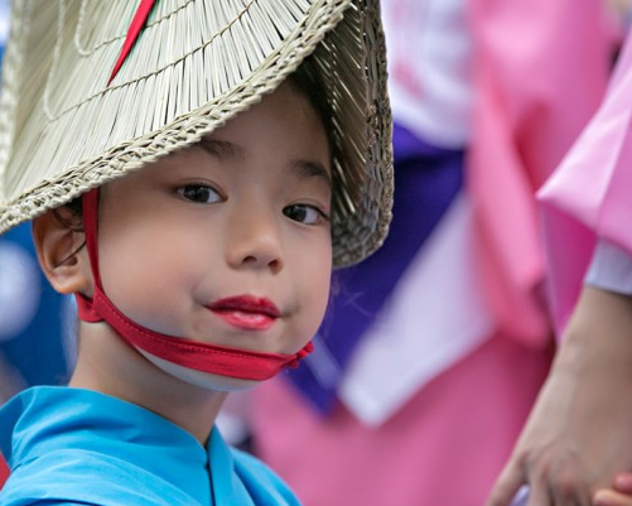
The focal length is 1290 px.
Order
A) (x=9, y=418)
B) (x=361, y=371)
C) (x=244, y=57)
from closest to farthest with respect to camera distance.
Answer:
(x=244, y=57) < (x=9, y=418) < (x=361, y=371)

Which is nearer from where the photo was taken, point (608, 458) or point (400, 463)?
point (608, 458)

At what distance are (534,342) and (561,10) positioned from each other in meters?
0.60

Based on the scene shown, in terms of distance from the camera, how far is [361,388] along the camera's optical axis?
226cm

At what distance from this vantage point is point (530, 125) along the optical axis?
2266 mm

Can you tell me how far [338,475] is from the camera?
2.31m

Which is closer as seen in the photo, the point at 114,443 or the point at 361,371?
the point at 114,443

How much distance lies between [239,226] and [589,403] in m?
0.48

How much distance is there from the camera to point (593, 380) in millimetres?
1395

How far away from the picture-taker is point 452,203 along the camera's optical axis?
91.6 inches

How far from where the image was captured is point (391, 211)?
4.42 feet

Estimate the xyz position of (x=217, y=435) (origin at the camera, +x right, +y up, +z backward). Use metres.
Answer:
(-0.10, -0.19, -1.31)

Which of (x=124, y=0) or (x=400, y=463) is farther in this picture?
(x=400, y=463)

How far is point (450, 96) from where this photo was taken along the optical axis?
2.35 meters

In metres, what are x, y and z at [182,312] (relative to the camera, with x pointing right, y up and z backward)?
(-0.12, -0.05, -1.13)

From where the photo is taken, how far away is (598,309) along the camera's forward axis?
1.41m

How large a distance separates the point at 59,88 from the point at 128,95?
133 mm

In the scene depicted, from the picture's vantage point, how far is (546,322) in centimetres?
222

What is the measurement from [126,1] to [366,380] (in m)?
1.18

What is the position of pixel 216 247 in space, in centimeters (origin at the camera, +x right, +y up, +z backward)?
(-9, 0, -113)

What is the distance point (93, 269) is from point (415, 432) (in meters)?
1.18

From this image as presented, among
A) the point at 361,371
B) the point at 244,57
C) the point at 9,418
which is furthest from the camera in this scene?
the point at 361,371

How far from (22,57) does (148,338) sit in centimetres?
38
